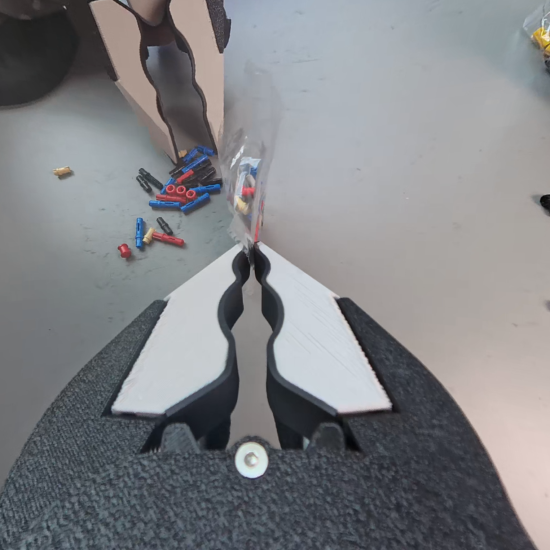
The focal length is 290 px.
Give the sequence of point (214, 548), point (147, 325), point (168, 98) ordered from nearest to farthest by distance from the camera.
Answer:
point (214, 548) < point (147, 325) < point (168, 98)

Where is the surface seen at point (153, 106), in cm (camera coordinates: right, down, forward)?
(-8.6, -11.9, 19.8)

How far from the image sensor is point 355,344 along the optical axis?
82mm

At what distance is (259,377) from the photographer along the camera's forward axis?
7.17 inches

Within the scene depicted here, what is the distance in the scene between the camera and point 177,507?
45 mm

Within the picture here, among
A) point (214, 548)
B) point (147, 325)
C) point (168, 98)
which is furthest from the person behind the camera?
point (168, 98)

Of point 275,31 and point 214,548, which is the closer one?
point 214,548

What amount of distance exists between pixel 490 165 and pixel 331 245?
0.137m

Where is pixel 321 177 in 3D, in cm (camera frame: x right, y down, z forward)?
(3.5, -7.5, 22.8)

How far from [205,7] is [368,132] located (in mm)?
145

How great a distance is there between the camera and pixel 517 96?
25.0 centimetres

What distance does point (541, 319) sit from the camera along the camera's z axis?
194 millimetres

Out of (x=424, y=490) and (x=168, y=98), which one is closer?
(x=424, y=490)

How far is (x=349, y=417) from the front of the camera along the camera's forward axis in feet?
0.212

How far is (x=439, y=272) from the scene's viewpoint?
204 mm

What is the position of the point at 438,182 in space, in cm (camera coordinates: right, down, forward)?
(12.0, -6.9, 22.5)

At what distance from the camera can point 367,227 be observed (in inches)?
8.44

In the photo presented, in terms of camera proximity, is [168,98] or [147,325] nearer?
[147,325]

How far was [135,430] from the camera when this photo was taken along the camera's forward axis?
2.29 inches

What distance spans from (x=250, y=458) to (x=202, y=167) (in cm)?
21.8

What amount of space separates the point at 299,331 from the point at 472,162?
0.747ft

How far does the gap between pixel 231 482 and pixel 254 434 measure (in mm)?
137

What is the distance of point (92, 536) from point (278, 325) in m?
0.060
